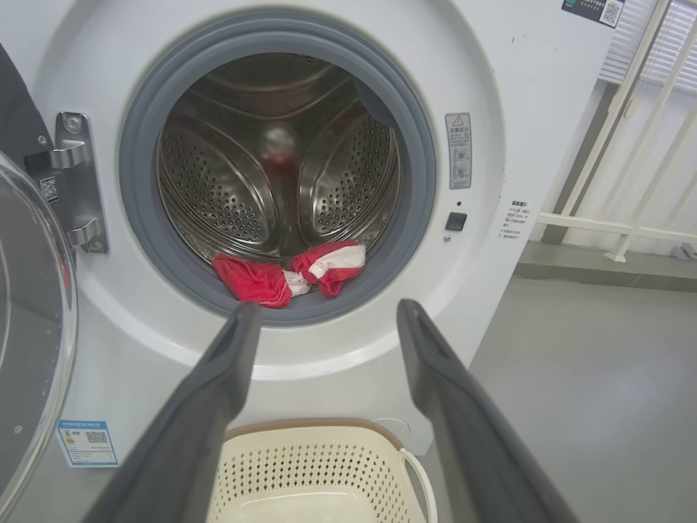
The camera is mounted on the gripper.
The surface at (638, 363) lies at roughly 1044 mm from the camera.
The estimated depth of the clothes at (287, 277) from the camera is 490 mm.
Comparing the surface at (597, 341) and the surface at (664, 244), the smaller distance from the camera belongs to the surface at (597, 341).
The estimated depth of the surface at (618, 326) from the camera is 1207 mm.
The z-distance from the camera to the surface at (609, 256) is 1638 mm.
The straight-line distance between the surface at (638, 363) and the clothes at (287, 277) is 1109 mm.
